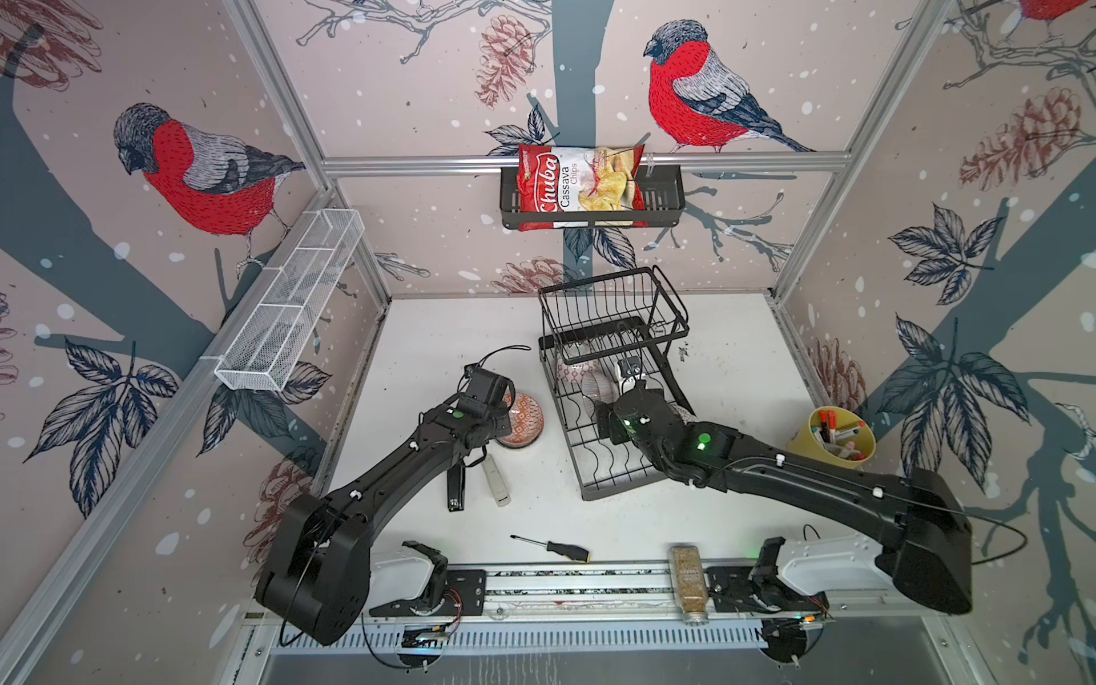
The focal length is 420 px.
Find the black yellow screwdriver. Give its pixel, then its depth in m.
(580, 555), 0.774 m
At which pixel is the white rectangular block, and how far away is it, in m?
(500, 491), 0.831 m
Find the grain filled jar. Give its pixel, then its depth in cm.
(688, 583), 71.3 cm
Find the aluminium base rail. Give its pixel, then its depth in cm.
(622, 609), 73.6 cm
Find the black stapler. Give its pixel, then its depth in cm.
(454, 473), 84.5 cm
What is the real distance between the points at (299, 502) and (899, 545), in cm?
61.6
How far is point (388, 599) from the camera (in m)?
0.56
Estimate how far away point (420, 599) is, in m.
0.63
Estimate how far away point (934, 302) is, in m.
0.74
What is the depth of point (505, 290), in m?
1.27
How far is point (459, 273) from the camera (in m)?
1.22
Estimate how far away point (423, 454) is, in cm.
53.9
